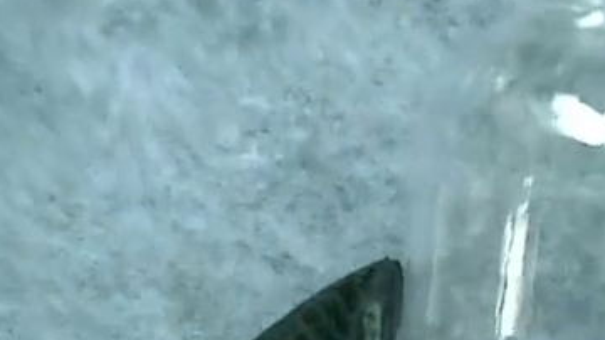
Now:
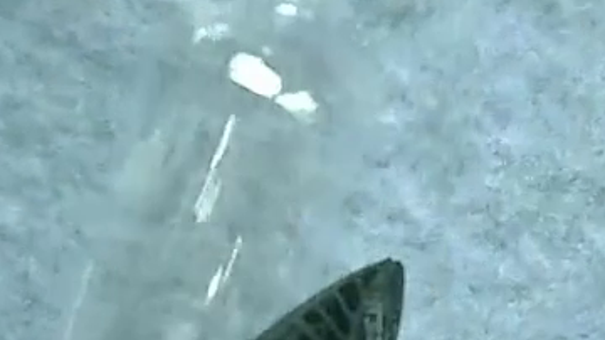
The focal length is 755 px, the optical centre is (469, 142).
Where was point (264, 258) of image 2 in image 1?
[140, 320]
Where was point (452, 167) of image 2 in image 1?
[338, 203]
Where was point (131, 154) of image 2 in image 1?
out of view
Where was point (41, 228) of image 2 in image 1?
out of view
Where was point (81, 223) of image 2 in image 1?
out of view
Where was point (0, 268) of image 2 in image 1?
out of view
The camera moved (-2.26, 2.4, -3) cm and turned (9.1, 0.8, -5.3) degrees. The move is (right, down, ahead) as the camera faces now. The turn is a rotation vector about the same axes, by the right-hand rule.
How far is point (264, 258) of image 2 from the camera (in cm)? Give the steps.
Same point in image 1: (140, 320)
Lens distortion: small
With the camera's turn undone = (140, 320) rotated by (-9.1, -0.8, 5.3) degrees = (89, 420)
Parallax in x = 89 - 264 = -175 px
Pixels from centre = 89 - 469 = -380 px
Depth = (focal length * move right - pixels from centre * move ahead) / parallax = (755 * (-2.26) - (-380) * (-3)) / (-175) = (-1706.3 - 1140) / (-175) = -2846.3 / (-175) = 16.3 cm
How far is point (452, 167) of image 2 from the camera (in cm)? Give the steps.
Same point in image 1: (338, 203)
Lens distortion: small
With the camera's turn undone = (338, 203) rotated by (-9.1, -0.8, 5.3) degrees = (313, 313)
Parallax in y = 313 - 167 = 146 px
Pixels from centre = 313 - 142 = 171 px
Depth = (focal length * move down - pixels from centre * move ahead) / parallax = (755 * 2.4 - 171 * (-3)) / 146 = (1812 - (-513)) / 146 = 2325 / 146 = 15.9 cm
